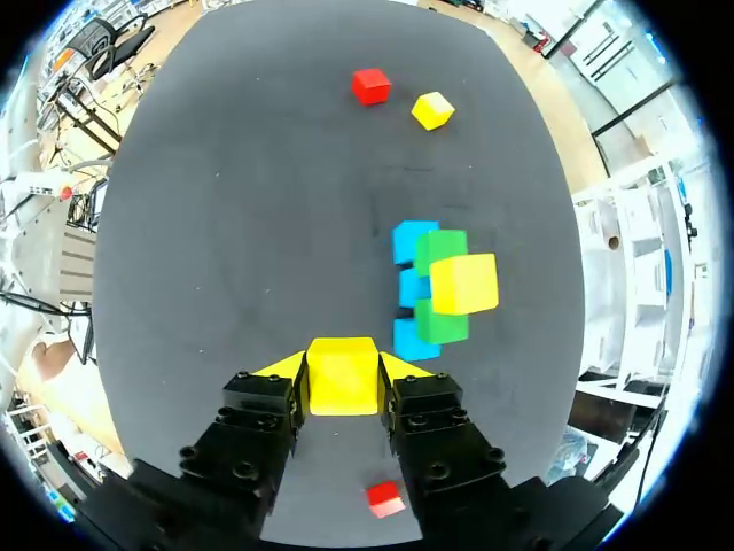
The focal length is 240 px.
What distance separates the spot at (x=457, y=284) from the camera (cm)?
about 11.9 cm
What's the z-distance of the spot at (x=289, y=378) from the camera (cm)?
about 7.7 cm
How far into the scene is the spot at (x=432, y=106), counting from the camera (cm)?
about 20.1 cm
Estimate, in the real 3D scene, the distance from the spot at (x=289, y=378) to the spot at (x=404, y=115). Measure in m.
about 0.270 m
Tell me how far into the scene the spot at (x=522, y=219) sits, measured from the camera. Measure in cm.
about 23.4 cm
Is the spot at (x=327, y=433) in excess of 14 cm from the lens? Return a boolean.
true
